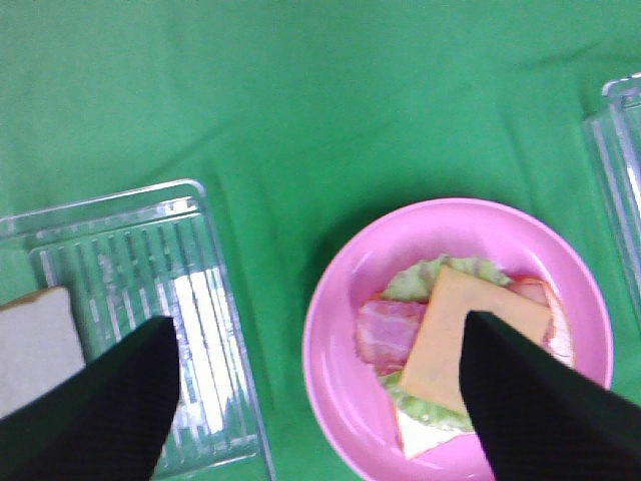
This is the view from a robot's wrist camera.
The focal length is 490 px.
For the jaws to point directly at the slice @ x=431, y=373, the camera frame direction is down.
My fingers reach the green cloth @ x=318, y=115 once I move 0cm right, 2cm up and 26cm forward.
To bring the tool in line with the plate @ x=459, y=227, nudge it right.
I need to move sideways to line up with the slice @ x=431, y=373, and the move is 8cm right.
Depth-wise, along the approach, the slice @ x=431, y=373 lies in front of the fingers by 17cm.
